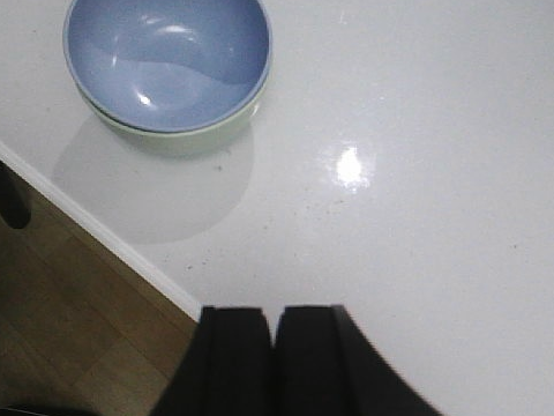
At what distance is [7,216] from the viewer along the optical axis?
1.158 metres

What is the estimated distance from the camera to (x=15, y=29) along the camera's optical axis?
46.5 cm

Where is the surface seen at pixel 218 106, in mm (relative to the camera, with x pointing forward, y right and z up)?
(410, -42, 73)

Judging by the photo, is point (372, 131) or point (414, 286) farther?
point (372, 131)

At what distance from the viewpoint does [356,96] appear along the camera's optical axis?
0.446m

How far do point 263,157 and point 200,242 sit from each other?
8.0cm

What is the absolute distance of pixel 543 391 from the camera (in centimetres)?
34.4

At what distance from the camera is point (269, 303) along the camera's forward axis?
1.188ft

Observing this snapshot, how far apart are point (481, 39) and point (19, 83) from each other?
37.7 cm

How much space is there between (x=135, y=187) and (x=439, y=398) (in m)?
0.239

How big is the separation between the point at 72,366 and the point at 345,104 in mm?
874

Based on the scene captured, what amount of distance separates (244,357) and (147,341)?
1.076 meters

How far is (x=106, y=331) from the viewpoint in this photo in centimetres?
112.3

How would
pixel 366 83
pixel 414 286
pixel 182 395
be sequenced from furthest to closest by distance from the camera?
pixel 366 83
pixel 414 286
pixel 182 395

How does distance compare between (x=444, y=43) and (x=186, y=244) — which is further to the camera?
(x=444, y=43)

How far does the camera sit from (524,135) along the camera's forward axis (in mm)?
434

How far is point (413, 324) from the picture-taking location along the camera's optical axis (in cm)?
36.1

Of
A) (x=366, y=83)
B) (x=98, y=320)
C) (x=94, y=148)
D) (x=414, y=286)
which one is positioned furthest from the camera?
(x=98, y=320)

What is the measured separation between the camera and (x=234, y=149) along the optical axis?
41.7 cm

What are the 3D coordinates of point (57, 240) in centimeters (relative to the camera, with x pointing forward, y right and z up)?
(121.1, -47.0, -7.0)

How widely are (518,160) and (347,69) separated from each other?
0.480ft

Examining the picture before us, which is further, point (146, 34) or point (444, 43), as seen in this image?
point (444, 43)

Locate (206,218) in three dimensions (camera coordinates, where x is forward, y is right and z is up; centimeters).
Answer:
(38.9, -4.9, -0.8)
